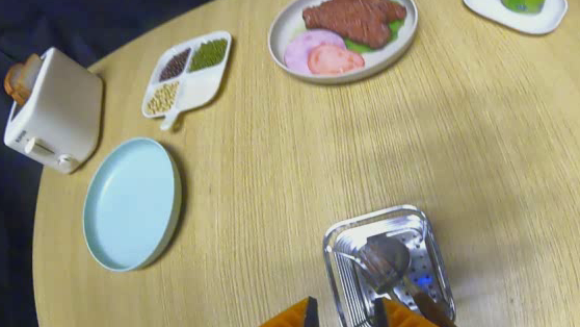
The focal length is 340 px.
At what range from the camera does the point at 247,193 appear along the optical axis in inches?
15.28

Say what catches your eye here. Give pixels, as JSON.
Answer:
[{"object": "wire holder", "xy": [349, 277]}]

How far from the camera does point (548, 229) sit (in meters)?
0.24

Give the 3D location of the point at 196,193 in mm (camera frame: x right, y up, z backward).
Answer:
(-119, -42, -421)

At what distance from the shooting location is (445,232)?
11.09 inches

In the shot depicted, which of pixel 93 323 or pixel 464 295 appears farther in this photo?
pixel 93 323

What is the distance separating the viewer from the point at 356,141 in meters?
0.35

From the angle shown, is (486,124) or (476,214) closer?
(476,214)

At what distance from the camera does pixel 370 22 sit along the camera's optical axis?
383 millimetres

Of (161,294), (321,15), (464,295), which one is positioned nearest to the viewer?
(464,295)

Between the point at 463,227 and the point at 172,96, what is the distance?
1.468 feet

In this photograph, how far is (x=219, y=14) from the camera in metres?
0.58

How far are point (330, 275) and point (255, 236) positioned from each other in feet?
0.32

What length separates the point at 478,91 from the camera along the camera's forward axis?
315 millimetres

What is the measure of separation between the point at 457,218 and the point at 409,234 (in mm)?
50

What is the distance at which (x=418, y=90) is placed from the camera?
346 mm

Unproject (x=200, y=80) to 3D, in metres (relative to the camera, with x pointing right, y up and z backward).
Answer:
(-0.139, 0.141, -0.489)

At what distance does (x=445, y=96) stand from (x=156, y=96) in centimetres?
43.2
